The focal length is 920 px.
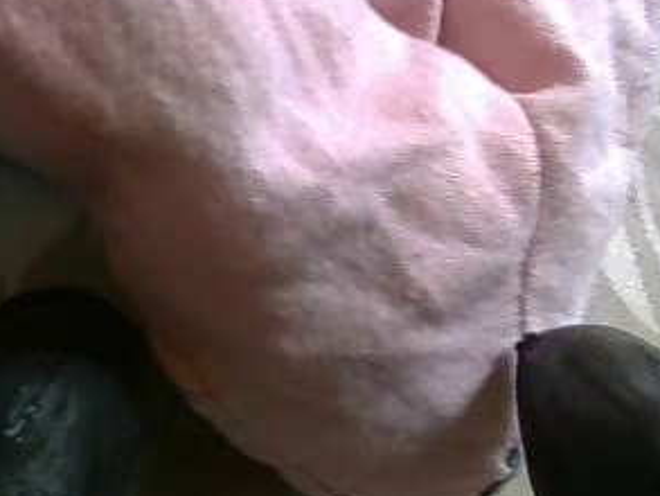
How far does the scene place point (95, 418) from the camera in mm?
76

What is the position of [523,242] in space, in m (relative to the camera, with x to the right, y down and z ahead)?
(0.019, 0.000, 0.090)

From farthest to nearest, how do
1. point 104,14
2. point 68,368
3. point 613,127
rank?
point 613,127 > point 68,368 > point 104,14

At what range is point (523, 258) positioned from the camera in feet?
0.308

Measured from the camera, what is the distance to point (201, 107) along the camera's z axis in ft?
0.211

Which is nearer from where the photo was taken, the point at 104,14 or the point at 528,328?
the point at 104,14

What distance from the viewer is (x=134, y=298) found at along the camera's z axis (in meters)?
0.085

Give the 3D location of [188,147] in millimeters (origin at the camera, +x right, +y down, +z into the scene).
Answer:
(-10, -7, 65)

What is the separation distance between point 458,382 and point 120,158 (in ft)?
0.142

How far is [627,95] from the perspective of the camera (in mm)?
109

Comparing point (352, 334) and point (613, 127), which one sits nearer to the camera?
point (352, 334)

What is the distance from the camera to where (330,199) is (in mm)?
73

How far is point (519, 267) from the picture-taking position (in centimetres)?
9.1

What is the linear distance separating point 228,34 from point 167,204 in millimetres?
13

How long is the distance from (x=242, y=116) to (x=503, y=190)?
0.030 metres

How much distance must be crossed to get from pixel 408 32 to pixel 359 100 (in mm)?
13

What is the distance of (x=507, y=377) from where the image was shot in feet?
0.325

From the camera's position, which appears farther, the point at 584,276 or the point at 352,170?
the point at 584,276

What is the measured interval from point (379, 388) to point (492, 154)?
0.024 meters

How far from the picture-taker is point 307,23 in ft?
0.241

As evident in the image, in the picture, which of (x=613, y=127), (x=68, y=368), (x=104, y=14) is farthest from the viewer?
(x=613, y=127)

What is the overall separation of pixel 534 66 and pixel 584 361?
1.21 inches

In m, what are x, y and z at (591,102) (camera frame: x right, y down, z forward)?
(0.027, -0.015, 0.097)
